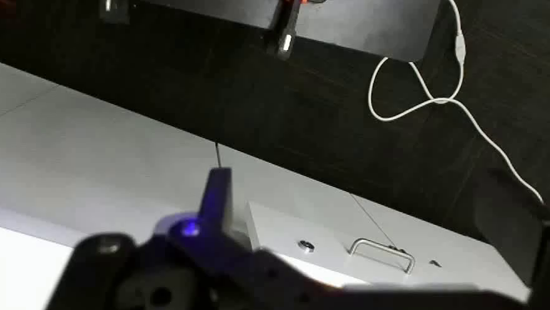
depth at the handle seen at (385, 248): 0.7 metres
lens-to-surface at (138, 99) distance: 1.2 metres
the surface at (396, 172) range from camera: 1.4 metres
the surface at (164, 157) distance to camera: 0.9 metres
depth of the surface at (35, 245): 0.5 metres
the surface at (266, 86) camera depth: 1.3 metres
